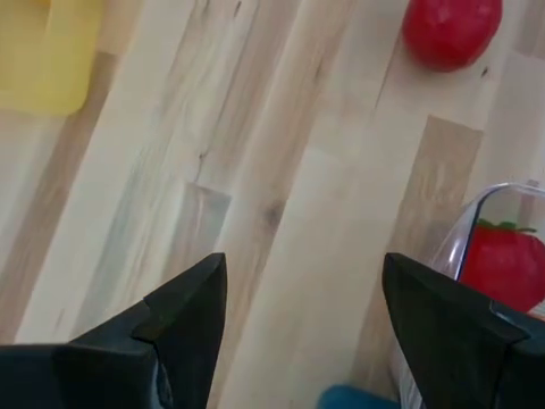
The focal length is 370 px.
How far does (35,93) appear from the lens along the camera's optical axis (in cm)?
26.0

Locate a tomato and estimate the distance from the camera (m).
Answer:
[505, 264], 0.224 m

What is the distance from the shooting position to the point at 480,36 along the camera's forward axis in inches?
9.99

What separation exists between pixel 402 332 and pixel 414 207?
8.65 inches

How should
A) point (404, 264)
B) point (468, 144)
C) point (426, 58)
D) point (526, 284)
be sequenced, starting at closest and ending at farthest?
point (404, 264), point (526, 284), point (426, 58), point (468, 144)

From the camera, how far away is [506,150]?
29.6 cm

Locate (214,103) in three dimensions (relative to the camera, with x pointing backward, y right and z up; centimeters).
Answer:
(-31.1, -4.9, 8.5)

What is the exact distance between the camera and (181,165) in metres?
0.307

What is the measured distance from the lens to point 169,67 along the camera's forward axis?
0.315 metres

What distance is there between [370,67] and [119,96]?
0.702ft

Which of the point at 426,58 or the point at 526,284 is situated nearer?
the point at 526,284

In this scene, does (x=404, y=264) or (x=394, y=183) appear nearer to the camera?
(x=404, y=264)

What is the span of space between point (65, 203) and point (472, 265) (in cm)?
31.3

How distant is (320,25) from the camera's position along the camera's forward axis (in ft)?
1.027

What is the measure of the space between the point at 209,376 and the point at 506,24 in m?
0.360

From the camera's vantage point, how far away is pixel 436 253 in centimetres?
28.9

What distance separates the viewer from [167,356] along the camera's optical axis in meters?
0.062

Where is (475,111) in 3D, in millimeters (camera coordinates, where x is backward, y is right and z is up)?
(-300, 166, 76)
